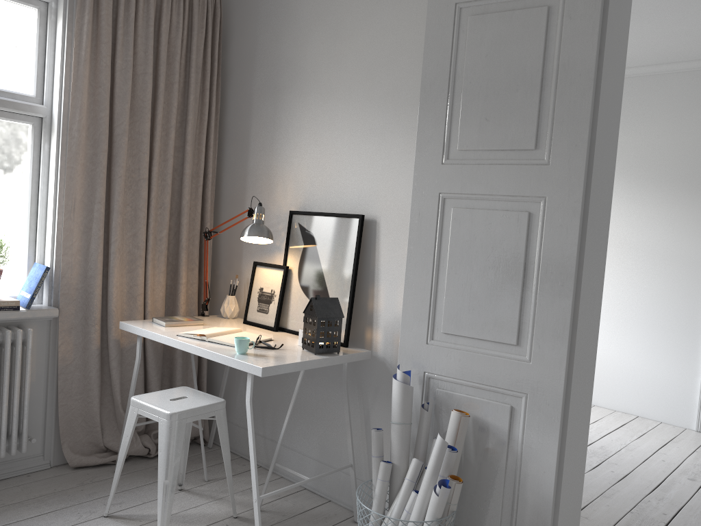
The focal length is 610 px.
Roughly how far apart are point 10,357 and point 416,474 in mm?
1974

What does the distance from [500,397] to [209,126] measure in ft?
7.31

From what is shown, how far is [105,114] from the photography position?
9.85 ft

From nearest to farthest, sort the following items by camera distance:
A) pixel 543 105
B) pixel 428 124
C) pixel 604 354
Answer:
1. pixel 543 105
2. pixel 428 124
3. pixel 604 354

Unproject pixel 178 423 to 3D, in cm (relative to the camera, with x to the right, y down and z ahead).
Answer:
(-70, 66, 246)

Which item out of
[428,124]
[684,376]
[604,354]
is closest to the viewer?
[428,124]

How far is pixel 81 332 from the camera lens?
3.06 meters

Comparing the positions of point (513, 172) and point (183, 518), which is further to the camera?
point (183, 518)

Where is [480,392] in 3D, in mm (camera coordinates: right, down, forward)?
(499, 501, 2321)

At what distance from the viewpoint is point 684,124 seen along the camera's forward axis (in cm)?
468

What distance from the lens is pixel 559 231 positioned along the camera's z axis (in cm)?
215

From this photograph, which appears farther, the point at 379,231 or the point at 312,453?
the point at 312,453

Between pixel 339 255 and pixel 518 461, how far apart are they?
1200mm

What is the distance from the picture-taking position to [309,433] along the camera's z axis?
3067 mm

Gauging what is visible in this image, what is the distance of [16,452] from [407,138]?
2.33m

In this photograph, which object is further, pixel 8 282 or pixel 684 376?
pixel 684 376

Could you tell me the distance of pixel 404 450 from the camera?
2.34m

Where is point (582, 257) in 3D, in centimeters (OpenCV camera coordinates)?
(83, -1, 216)

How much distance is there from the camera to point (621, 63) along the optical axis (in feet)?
7.40

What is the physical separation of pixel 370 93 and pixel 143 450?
7.15 feet

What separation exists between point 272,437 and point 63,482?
3.36 feet

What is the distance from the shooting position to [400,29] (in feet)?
8.92

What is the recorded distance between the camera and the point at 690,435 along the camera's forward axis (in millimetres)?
4477
